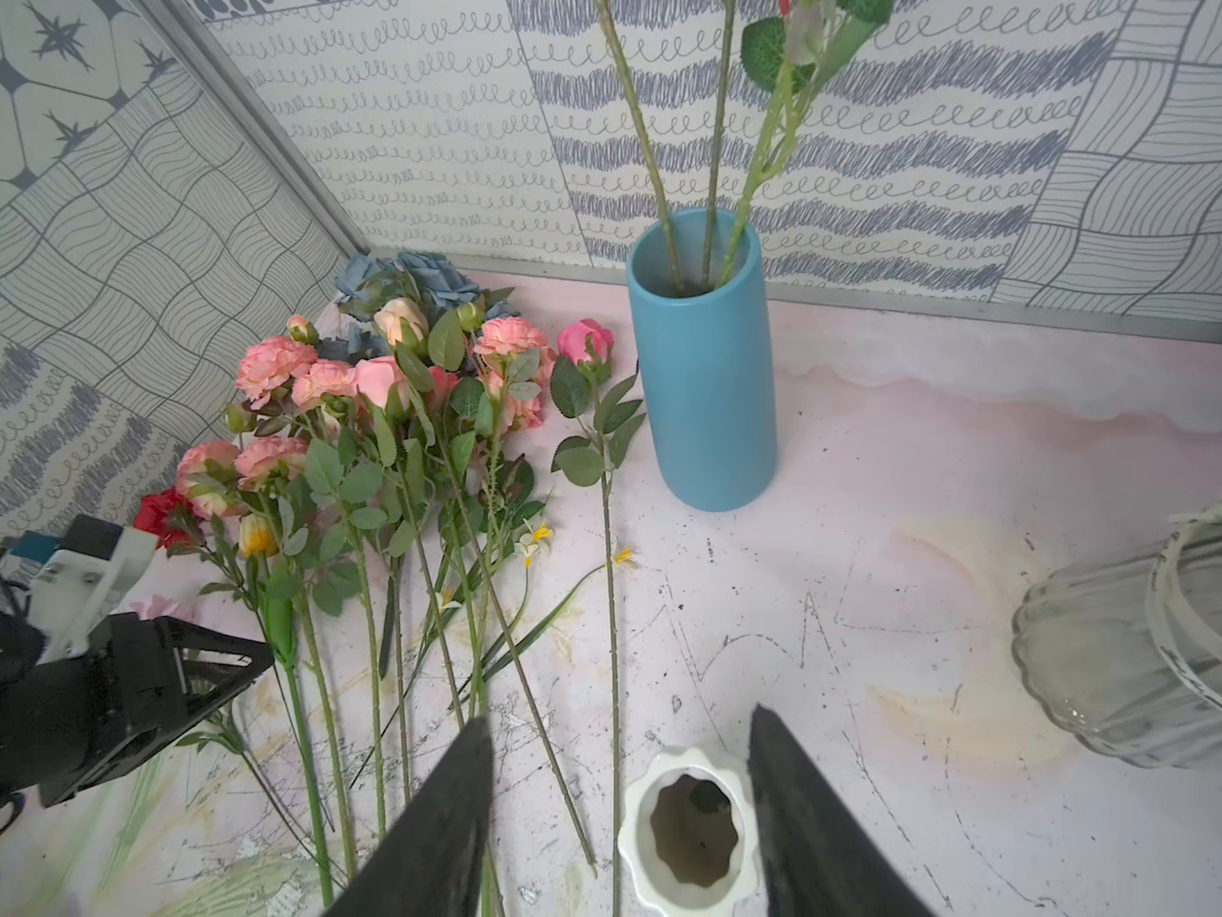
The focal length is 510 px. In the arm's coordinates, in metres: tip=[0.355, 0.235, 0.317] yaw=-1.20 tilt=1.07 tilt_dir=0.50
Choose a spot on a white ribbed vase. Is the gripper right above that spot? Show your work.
White ribbed vase: at (688, 834)
Spot straight below the gripper: (689, 780)
Gap right in the image ~ -0.003 m
Gap up in the image ~ -0.016 m
Image right, in the arm's axes = (cos(yaw), sin(yaw)) = (cos(-1.20), sin(-1.20)) = (0.362, -0.932)
Image up, in the arm's axes = (-sin(yaw), cos(yaw)) = (0.932, 0.362)
Move = gap right * image right + gap up * image up = -0.003 * (0.362, -0.932) + (-0.016) * (0.932, 0.362) = (-0.016, -0.003) m
Target = tip + move = (0.355, 0.235) + (-0.016, -0.003) = (0.339, 0.232) m
Distance to move = sqrt((-0.016)**2 + (-0.003)**2) = 0.016 m
Lined up (within 0.02 m)? 0.016 < 0.02, so yes
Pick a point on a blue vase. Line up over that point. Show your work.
Blue vase: at (706, 380)
Spot straight below the gripper: (689, 780)
Gap right in the image ~ 0.024 m
Gap up in the image ~ 0.183 m
Image right, in the arm's axes = (cos(yaw), sin(yaw)) = (cos(-1.20), sin(-1.20)) = (0.362, -0.932)
Image up, in the arm's axes = (-sin(yaw), cos(yaw)) = (0.932, 0.362)
Move = gap right * image right + gap up * image up = 0.024 * (0.362, -0.932) + 0.183 * (0.932, 0.362) = (0.179, 0.044) m
Target = tip + move = (0.355, 0.235) + (0.179, 0.044) = (0.534, 0.279) m
Distance to move = sqrt(0.179**2 + 0.044**2) = 0.184 m
Lined up before moving (within 0.02 m)? 0.184 >= 0.02, so no
